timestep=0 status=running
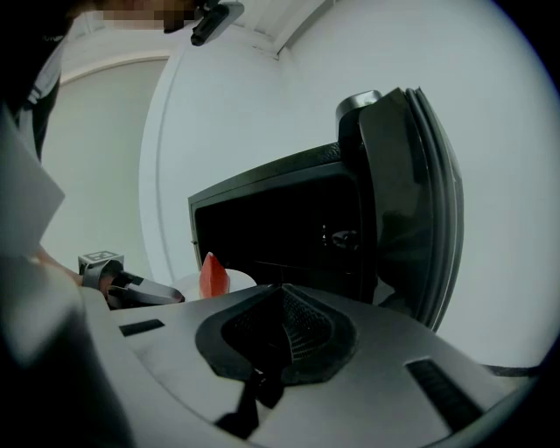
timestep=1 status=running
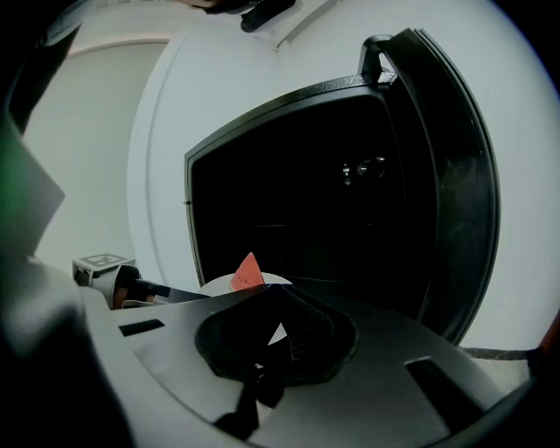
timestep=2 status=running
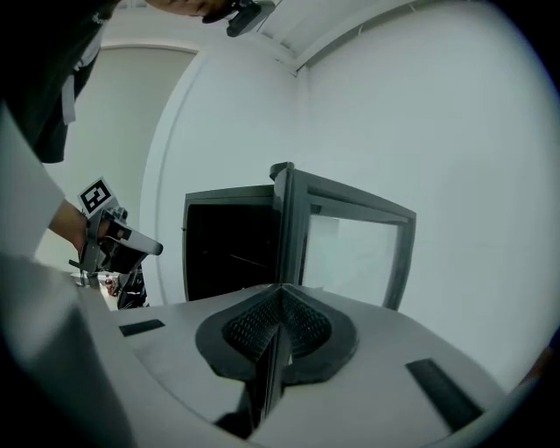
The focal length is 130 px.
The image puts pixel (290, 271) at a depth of 13.6 cm.
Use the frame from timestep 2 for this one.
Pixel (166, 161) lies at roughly 57.7 cm from the camera.
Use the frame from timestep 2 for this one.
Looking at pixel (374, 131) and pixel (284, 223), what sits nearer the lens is pixel (284, 223).
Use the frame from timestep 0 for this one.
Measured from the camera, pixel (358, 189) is 11.0 cm away.
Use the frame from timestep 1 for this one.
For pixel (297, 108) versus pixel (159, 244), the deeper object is pixel (159, 244).
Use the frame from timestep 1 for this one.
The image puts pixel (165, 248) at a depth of 48.4 cm.
